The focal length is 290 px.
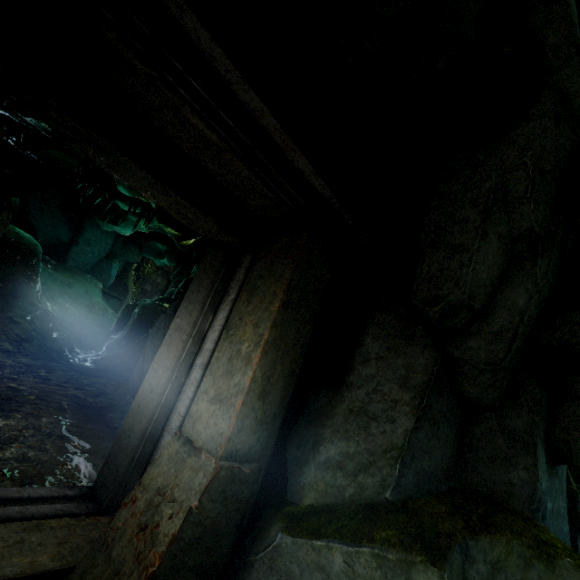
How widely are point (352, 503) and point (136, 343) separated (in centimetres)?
1147

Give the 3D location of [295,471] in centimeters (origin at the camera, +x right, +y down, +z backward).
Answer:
(6, 188, -300)

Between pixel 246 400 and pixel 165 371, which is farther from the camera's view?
pixel 165 371

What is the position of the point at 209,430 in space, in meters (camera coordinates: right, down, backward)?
(-0.67, 1.17, -2.42)

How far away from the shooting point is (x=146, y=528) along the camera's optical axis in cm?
209

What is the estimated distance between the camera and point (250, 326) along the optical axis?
2656 millimetres

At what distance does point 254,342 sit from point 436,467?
86.5 inches

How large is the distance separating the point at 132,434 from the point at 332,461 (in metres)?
2.21

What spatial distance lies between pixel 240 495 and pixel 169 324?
590 centimetres

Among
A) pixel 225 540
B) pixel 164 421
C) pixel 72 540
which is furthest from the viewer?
pixel 164 421

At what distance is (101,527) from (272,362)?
2311 millimetres

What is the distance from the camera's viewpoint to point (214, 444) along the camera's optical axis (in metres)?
2.31

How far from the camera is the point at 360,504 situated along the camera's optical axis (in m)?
2.54

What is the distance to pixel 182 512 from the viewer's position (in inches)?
80.6

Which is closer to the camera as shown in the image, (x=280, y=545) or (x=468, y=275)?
(x=280, y=545)

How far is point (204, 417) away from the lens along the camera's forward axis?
2521mm

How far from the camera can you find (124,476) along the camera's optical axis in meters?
3.09

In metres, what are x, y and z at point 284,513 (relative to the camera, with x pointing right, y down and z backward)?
(-0.05, 2.02, -2.62)

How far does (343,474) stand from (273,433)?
2.74 feet

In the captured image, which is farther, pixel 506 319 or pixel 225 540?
pixel 506 319

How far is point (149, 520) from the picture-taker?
2123 mm

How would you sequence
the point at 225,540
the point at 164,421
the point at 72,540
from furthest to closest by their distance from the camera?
1. the point at 164,421
2. the point at 72,540
3. the point at 225,540

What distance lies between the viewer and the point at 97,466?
387cm
